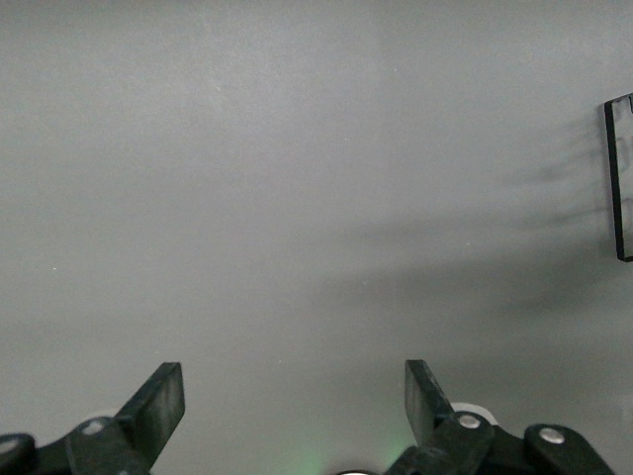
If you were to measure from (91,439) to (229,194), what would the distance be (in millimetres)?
454

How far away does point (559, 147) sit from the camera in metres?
0.511

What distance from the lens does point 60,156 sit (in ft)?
1.716

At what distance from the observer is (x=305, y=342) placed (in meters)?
0.592

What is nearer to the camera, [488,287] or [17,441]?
[17,441]

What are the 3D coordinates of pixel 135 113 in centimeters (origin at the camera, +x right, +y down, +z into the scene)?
(-24.4, -17.1, 50.7)

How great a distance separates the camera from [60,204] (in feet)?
1.773

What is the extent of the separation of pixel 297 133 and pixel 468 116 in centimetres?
22.7

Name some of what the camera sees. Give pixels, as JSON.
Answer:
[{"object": "rack", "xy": [620, 177]}]

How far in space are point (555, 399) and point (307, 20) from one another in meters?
0.674

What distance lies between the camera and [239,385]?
0.614 meters

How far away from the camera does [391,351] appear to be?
0.594m

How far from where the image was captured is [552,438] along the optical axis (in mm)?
94

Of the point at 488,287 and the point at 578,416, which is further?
the point at 578,416

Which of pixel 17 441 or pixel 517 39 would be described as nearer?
pixel 17 441

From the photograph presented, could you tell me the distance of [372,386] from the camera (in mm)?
611

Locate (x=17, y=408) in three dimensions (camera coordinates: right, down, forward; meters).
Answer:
(-0.500, 0.275, 0.630)

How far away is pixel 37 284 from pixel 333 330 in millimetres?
453
